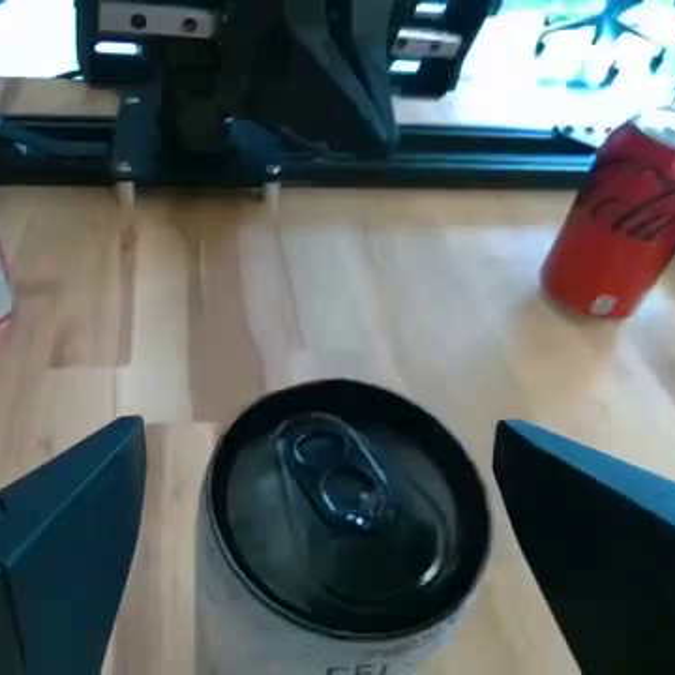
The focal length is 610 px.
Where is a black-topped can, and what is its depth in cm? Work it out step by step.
Pixel: (344, 540)
Edge pixels: (199, 527), (488, 527)
Span in the image = 488 - 199 = 289 px
Actual span ~ 5.3 cm
Distance = focal length * actual span / span in the image = 610 * 5.3 / 289 = 11.2 cm
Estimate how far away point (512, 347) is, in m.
0.373
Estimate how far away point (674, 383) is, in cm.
36.4
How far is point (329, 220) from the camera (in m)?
0.451
